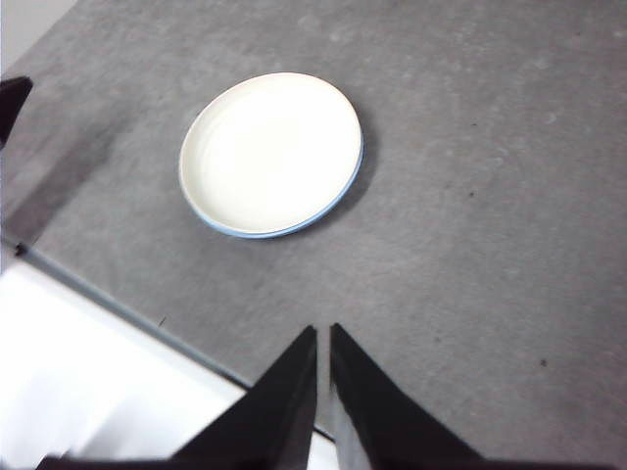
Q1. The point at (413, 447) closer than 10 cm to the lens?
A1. yes

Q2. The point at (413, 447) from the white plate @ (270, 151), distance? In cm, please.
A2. 46.3 cm

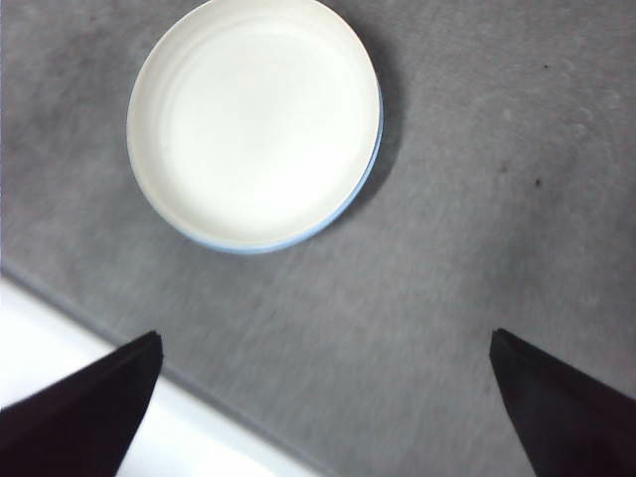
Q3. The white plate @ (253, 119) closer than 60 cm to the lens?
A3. yes

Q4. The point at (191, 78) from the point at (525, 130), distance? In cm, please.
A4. 27.1 cm

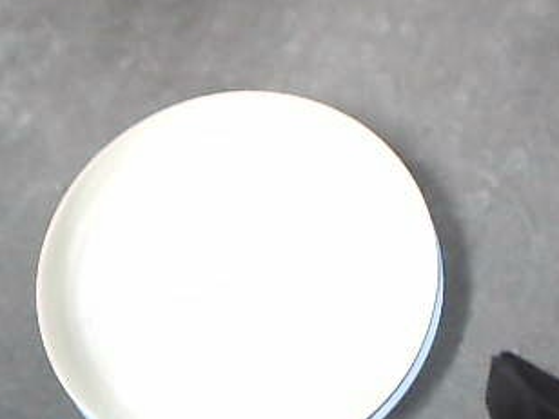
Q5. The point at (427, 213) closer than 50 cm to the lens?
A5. yes

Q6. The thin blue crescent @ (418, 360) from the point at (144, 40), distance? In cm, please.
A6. 29.8 cm

